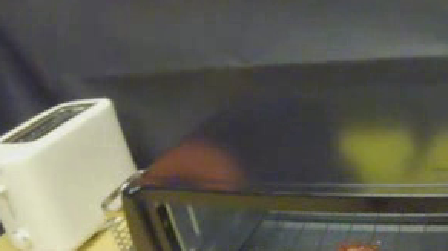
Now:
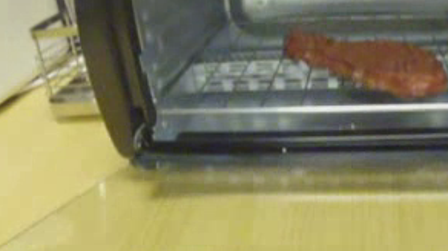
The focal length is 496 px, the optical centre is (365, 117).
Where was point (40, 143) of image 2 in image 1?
out of view
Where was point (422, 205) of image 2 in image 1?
out of view
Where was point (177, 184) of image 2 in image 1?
out of view
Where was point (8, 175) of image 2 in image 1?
out of view
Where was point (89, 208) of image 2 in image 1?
out of view
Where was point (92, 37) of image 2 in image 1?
out of view
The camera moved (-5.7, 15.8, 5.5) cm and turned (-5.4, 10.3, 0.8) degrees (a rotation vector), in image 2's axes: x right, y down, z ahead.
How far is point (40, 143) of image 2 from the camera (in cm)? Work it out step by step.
Same point in image 1: out of view, so can't triangulate
Depth by eye ≈ 36.1 cm
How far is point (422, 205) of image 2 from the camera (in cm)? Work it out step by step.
Same point in image 1: out of view, so can't triangulate
Depth by eye ≈ 28.7 cm
